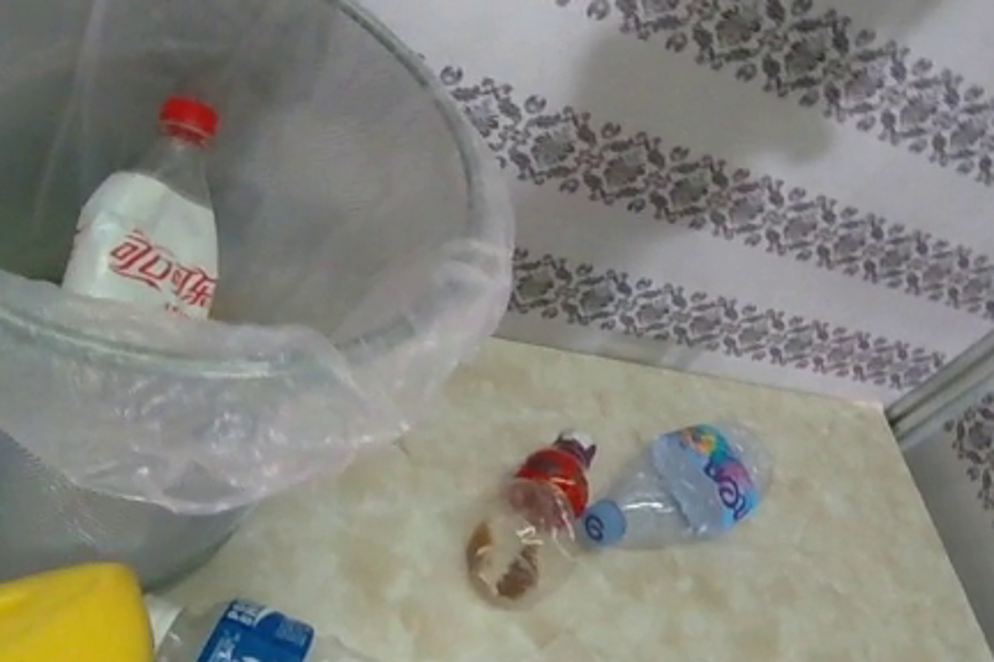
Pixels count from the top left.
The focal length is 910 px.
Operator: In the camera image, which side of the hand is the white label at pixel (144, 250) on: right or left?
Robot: left
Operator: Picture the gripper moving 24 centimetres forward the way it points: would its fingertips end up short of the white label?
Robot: yes
